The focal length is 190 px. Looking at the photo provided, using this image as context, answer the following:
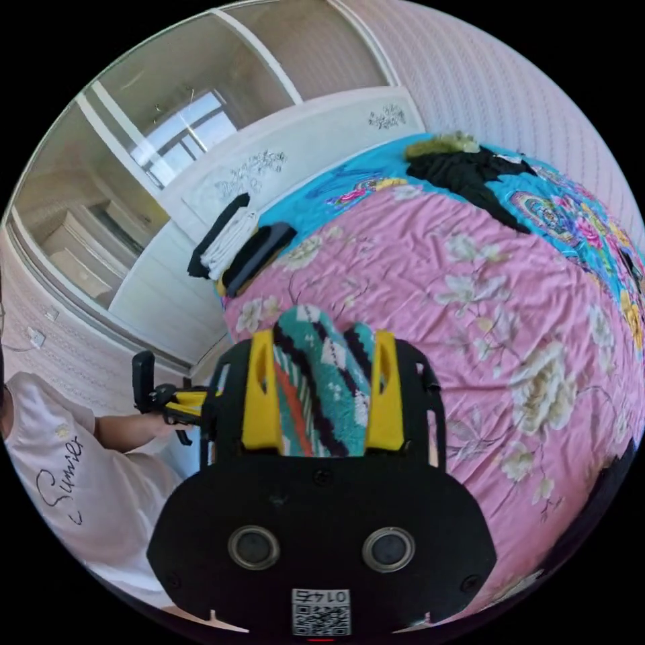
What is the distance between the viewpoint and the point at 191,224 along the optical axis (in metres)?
0.760

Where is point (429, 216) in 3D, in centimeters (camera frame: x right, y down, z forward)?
(30.6, -31.4, 42.5)

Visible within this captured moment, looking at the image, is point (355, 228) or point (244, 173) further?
point (244, 173)

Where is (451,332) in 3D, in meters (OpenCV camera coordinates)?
(0.233, 0.006, 0.290)

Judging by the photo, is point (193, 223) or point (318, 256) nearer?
point (318, 256)

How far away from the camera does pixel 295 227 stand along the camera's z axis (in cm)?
70.6

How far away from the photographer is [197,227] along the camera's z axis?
0.786 metres

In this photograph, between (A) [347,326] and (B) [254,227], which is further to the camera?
(B) [254,227]

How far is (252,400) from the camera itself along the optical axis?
72mm

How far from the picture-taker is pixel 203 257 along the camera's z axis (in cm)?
55.1

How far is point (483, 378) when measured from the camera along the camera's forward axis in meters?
0.234

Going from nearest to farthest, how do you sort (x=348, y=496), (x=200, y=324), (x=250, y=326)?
(x=348, y=496) < (x=250, y=326) < (x=200, y=324)

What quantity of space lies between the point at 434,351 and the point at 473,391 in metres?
0.097

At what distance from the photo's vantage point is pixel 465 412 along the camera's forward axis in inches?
8.90

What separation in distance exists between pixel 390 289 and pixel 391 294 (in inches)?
0.57

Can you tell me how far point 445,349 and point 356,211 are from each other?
0.542 meters

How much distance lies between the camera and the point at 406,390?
0.075m

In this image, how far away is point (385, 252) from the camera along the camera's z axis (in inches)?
16.92

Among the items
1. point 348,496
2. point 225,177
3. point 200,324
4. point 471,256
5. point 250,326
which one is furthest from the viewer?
point 200,324

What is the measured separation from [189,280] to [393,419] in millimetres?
1369

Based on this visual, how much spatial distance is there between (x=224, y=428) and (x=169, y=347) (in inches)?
63.90

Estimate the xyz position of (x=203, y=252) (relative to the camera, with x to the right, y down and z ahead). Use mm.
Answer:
(-401, -261, 543)

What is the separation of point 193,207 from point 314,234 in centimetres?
69.7
